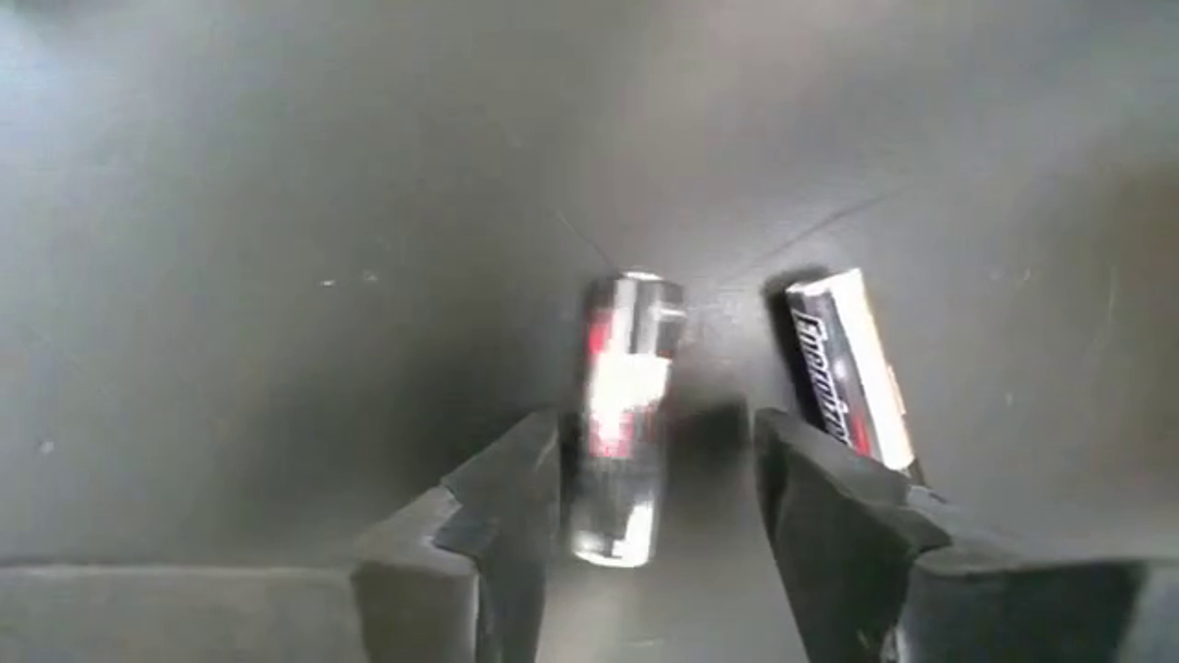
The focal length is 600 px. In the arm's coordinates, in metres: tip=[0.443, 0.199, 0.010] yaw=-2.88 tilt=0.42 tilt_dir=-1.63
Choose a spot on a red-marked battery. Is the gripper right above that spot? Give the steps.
Red-marked battery: at (618, 415)
Going straight down, the gripper lands at: (643, 431)
Offset right in the picture ≈ -0.006 m
Offset up in the picture ≈ 0.003 m
Picture right, in the arm's axes = (cos(yaw), sin(yaw)) = (cos(-2.88), sin(-2.88)) = (-0.966, -0.259)
Picture up, in the arm's axes = (-sin(yaw), cos(yaw)) = (0.259, -0.966)
Move = offset right × picture right + offset up × picture up = -0.006 × (-0.966, -0.259) + 0.003 × (0.259, -0.966) = (0.007, -0.001) m
New position = tip + move = (0.443, 0.199) + (0.007, -0.001) = (0.450, 0.198) m
Length of the move = √(0.007² + (-0.001)²) = 0.007 m
Lined up (within 0.02 m)? 0.007 < 0.02, so yes
